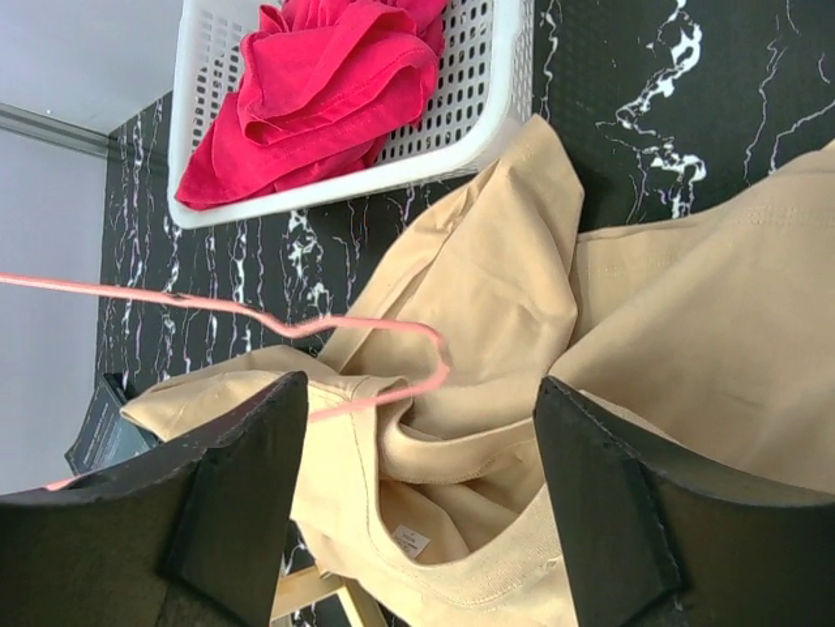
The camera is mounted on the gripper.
- If the camera-carrying gripper advances 10 cm, do the fingertips travel past the point even with the red cloth seen at column 341, row 72?
A: Yes
B: No
- B
- In the image, does the beige cloth t-shirt seen at column 692, row 320 appear up or down from the red cloth seen at column 341, row 72?
A: down
B: up
- A
- Please say which way the beige cloth t-shirt seen at column 692, row 320 must be moved horizontally for it to be centred in this photo.
A: left
B: right
- A
- Horizontally in the photo, is the path from the red cloth seen at column 341, row 72 to the beige cloth t-shirt seen at column 692, row 320 to the right or to the left?
A: left
B: right
- B
- Relative to the beige cloth t-shirt seen at column 692, row 320, is the red cloth seen at column 341, row 72 farther from or closer to the camera?
A: farther
B: closer
- A
